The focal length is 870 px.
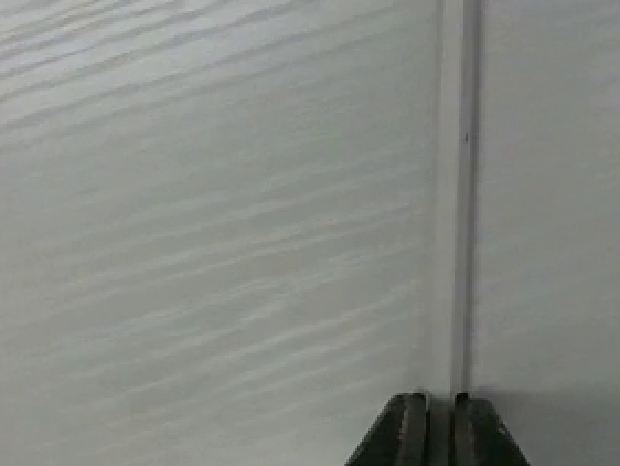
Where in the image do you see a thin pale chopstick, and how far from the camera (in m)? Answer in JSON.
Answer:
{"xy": [464, 102], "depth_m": 0.140}

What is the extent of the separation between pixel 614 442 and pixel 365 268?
0.052m

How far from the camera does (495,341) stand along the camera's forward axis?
5.67 inches

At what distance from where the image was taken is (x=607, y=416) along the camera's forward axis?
0.141 metres

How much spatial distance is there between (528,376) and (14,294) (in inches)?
3.61

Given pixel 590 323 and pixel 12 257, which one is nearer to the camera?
pixel 590 323

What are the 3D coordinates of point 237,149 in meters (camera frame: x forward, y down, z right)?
(0.149, -0.014, -0.012)

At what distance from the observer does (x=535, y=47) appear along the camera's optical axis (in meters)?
0.136

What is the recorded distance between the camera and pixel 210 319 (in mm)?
155

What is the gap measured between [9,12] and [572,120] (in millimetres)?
94

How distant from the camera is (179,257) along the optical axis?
0.155 metres

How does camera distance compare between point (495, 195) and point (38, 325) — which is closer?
point (495, 195)

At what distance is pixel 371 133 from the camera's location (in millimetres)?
144

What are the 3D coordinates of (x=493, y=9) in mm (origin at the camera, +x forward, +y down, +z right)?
(137, -35, 29)

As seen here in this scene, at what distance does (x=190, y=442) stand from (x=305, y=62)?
70 mm

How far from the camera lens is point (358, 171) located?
0.145 meters

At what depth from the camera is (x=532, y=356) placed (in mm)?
143

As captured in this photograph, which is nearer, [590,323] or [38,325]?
[590,323]
